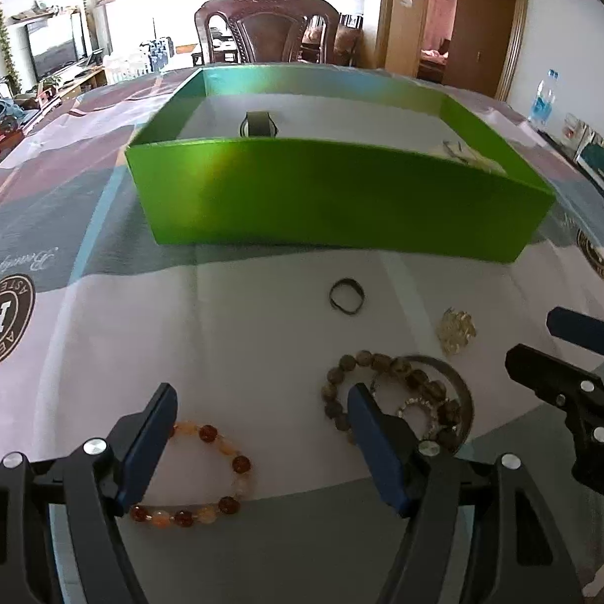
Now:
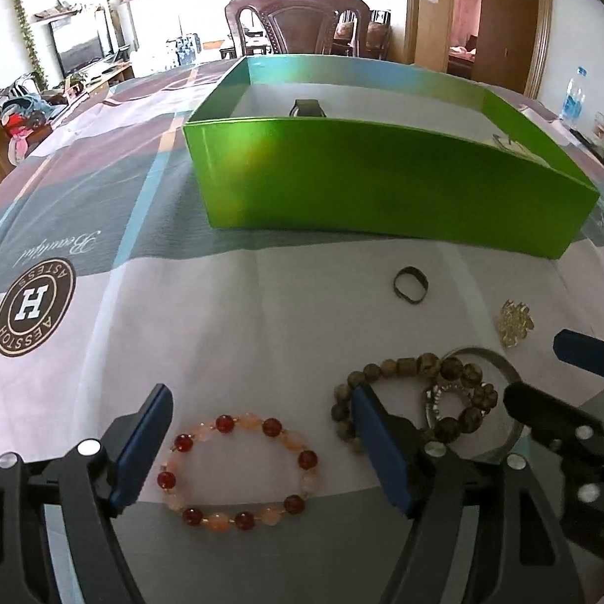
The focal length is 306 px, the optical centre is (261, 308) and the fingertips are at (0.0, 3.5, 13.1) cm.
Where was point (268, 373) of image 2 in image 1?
[206, 383]
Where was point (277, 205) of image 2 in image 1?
[220, 222]
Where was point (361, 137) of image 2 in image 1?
[308, 154]
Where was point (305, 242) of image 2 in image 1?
[244, 256]
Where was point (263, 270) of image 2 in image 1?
[202, 284]
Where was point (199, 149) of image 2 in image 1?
[142, 171]
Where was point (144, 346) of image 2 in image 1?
[94, 359]
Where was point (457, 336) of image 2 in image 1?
[396, 345]
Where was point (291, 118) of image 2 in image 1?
[237, 137]
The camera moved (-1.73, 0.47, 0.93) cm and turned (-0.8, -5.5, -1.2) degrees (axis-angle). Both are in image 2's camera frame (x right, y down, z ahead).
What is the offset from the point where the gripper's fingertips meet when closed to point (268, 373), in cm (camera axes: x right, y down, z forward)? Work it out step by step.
Same point in image 1: (206, 383)
Lens distortion: too large to triangulate
Depth by eye ≈ 13.3 cm
Right of the camera = (x − centre x) × depth ÷ focal length = (268 − 261) × 13.3 ÷ 306 = 0.3 cm
Down from the camera = (y − centre y) × depth ÷ focal length = (373 − 308) × 13.3 ÷ 306 = 2.8 cm
From the fingertips = (right, down, depth) − fingertips = (0.3, 2.8, 13.3) − (0.0, 3.5, 13.1) = (0.3, -0.7, 0.2) cm
Between the fingers? yes
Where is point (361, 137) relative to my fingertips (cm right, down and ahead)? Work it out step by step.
Same point in image 1: (308, 154)
Lens distortion: too large to triangulate
Depth by eye ≈ 12.1 cm
Right of the camera ≈ 4.7 cm
Down from the camera ≈ -8.0 cm
From the fingertips = (right, down, depth) − fingertips = (4.7, -8.0, 12.1) − (0.0, 3.5, 13.1) = (4.7, -11.5, -1.0) cm
Between the fingers? no
